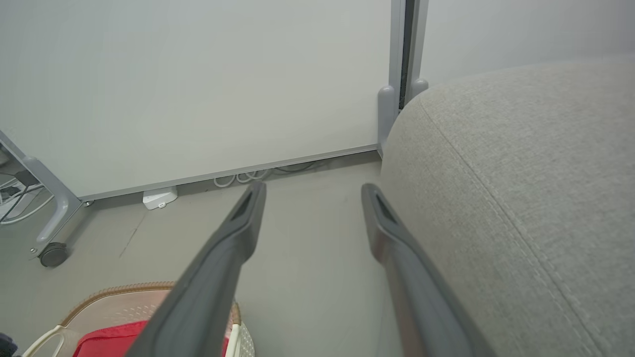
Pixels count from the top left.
Roughly how far is the seat at <520, 174> from the small white box at <160, 197> in the actual scene (centimeters)?
Answer: 83 centimetres
camera to the small white box at <160, 197> longer than camera to the seat at <520, 174>?
Answer: yep
How far back from the lens is the spot at <459, 195> (centimeters)?
Answer: 20 centimetres
Which object has the greater depth, the castor at <52, 254> or the spot at <388, 146>?
Answer: the castor at <52, 254>
Hey, which is nearer the camera, the spot at <231, 252> or the pale wall panel at <199, 75>?
Answer: the spot at <231, 252>
Between the spot at <44, 197> and the spot at <157, 290>, what's closest to the camera?
Answer: the spot at <157, 290>
The pale wall panel at <199, 75> and the castor at <52, 254>: distance (centimeters)?
Answer: 62 centimetres
What is the distance between the camera and the spot at <95, 214> (centimeters)?
Answer: 75 centimetres
